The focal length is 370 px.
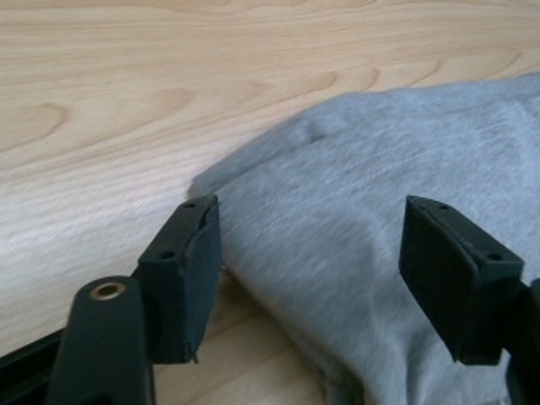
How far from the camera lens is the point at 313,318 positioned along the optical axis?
0.103 metres

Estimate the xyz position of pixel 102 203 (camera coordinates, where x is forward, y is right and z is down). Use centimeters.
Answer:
(12.7, -5.8, 0.0)

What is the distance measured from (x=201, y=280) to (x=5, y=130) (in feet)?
0.317

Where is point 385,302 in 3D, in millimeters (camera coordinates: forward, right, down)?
(111, 35, 31)

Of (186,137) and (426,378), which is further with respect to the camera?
(186,137)

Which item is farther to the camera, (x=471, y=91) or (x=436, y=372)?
(x=471, y=91)

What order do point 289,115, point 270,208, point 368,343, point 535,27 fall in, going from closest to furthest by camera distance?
point 368,343
point 270,208
point 289,115
point 535,27

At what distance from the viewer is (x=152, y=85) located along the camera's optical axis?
0.509 ft

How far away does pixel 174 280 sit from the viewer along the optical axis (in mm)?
69

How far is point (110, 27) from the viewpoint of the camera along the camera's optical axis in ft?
0.522

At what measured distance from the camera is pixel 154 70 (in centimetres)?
15.8

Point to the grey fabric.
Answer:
(439, 144)

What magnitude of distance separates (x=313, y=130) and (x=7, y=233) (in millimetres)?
120

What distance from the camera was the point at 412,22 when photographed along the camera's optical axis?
10.15 inches

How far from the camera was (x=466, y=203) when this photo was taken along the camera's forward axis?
0.169 m

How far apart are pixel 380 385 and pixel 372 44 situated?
0.200 metres

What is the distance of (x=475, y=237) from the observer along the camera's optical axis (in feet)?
0.249

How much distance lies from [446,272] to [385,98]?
13.3 cm
